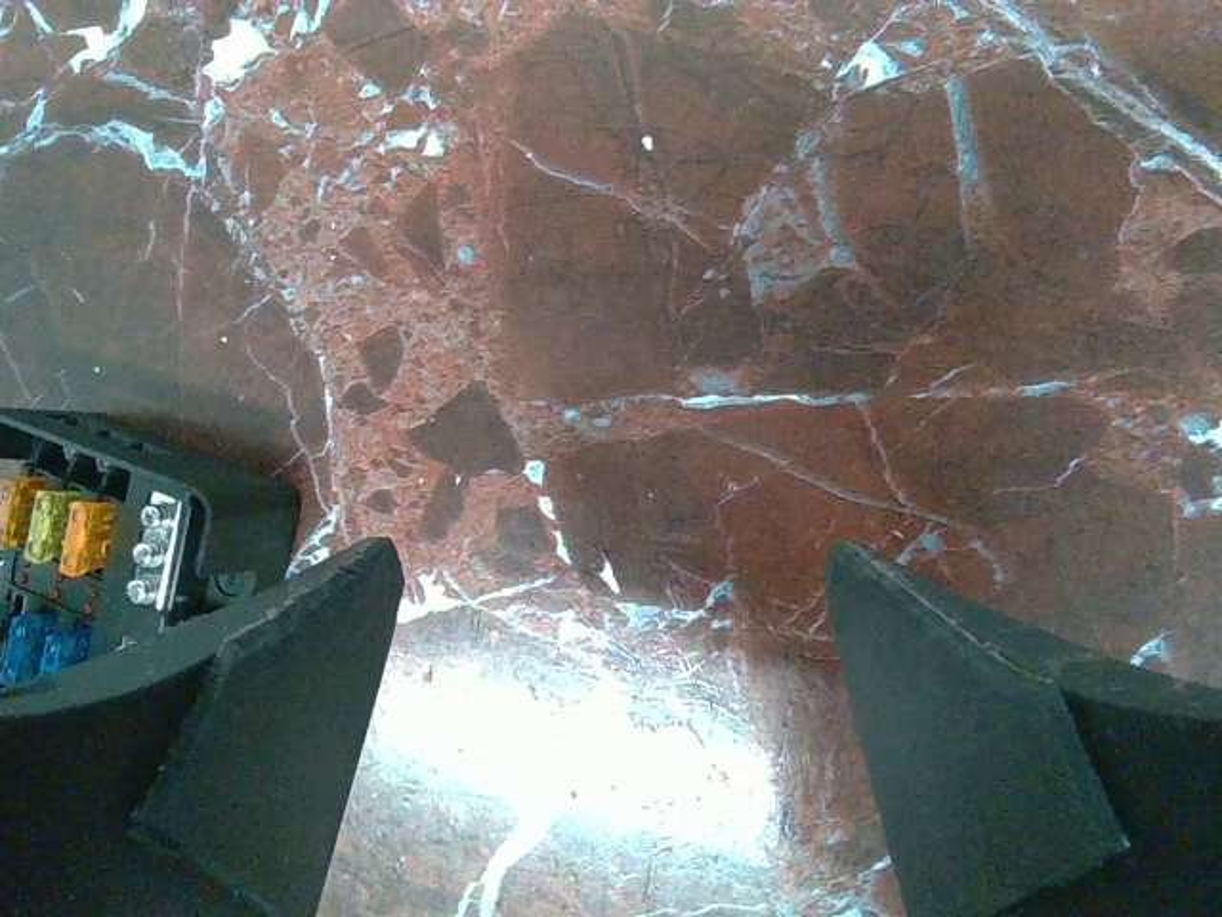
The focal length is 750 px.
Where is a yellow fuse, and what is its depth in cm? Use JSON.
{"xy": [90, 520], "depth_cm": 19.0}
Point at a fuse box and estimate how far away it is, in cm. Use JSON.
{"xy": [134, 533], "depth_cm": 19.0}
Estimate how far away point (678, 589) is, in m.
0.178
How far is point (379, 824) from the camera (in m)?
0.204
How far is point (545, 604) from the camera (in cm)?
18.8
